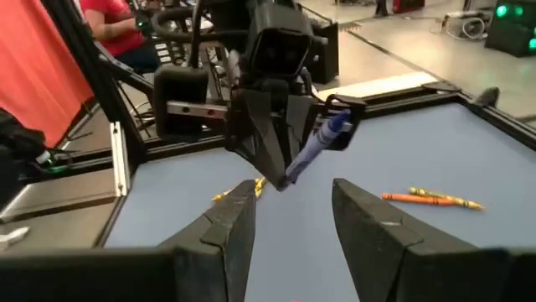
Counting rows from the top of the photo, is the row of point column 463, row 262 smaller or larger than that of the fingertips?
larger

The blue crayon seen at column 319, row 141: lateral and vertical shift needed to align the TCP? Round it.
2 centimeters to the right and 1 centimeter up

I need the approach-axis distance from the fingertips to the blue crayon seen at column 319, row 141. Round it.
4 centimeters

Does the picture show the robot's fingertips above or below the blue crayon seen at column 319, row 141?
below

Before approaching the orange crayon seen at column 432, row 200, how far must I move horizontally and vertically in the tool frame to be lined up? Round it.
23 centimeters to the right, 15 centimeters down

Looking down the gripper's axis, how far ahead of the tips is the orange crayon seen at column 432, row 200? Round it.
25 centimeters

